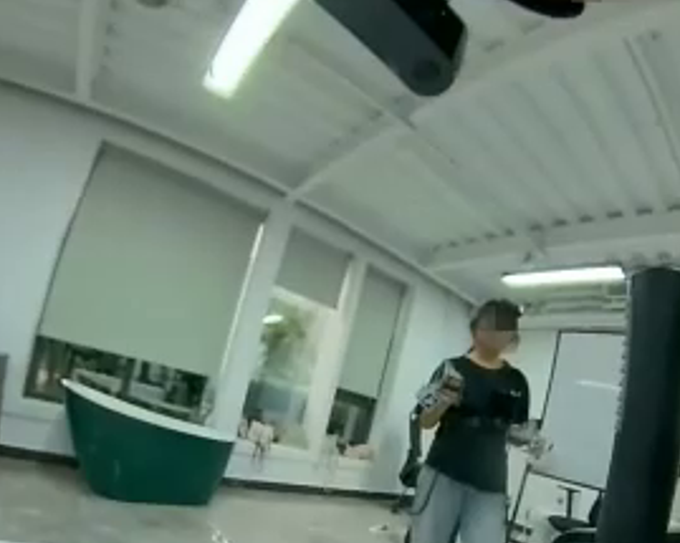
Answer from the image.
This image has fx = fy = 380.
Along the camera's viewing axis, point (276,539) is 192 centimetres out.
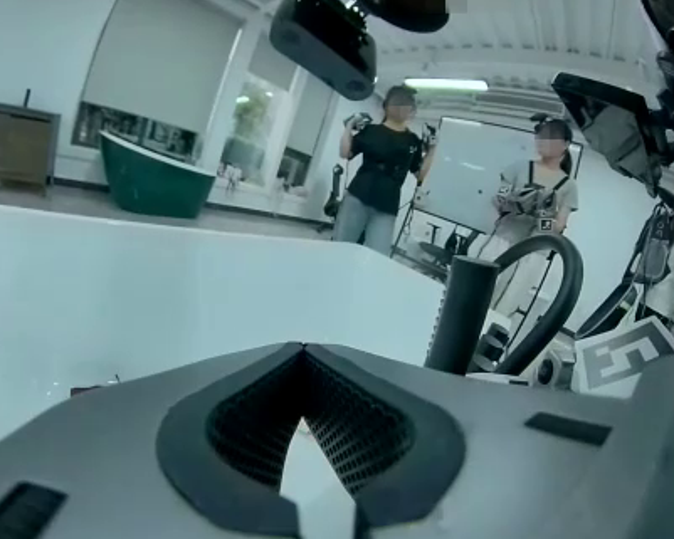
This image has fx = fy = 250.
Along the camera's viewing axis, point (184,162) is 257 centimetres out.
